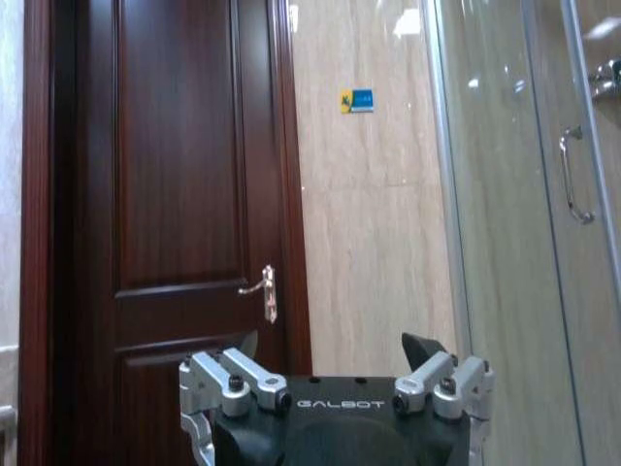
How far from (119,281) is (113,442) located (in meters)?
0.388

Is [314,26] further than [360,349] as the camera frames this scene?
Yes

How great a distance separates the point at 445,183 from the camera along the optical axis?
3.583 ft

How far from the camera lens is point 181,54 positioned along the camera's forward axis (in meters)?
1.168

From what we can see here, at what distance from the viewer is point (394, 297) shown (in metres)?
1.052

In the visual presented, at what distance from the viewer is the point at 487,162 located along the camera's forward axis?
95.5 cm

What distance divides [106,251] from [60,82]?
44.7 cm

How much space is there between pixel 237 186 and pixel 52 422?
29.90 inches

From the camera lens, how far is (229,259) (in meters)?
1.107

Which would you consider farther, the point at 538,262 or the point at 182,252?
the point at 182,252

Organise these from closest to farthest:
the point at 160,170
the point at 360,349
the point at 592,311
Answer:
the point at 592,311
the point at 360,349
the point at 160,170

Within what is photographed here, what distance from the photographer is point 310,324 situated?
1017 millimetres

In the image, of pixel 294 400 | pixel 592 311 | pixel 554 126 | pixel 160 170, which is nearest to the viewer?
pixel 294 400

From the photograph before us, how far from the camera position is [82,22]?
1.141 m

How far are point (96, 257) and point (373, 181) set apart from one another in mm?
959

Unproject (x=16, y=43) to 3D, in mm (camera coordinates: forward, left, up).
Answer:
(1033, 973, 472)

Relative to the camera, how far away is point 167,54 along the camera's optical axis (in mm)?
1163

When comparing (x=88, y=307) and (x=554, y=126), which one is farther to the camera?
(x=88, y=307)

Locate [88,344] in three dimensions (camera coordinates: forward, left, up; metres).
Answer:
(1.026, 0.740, -0.266)

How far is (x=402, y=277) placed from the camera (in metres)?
1.062

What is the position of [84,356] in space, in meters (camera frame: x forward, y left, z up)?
(1.020, 0.748, -0.295)

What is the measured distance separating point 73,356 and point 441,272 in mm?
1228

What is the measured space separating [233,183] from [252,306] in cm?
33.8
